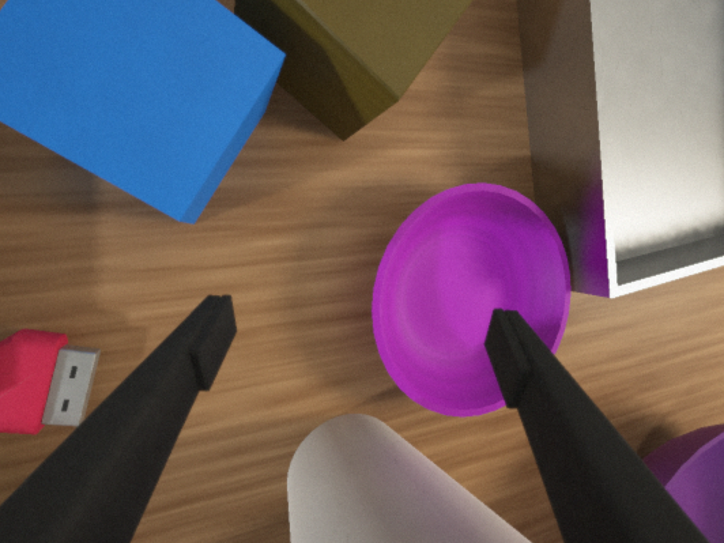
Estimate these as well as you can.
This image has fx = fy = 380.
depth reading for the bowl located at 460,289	0.170 m.
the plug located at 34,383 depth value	0.113 m.
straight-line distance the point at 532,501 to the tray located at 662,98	0.222 m.
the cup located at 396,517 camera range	0.096 m.
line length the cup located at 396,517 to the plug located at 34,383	0.112 m.
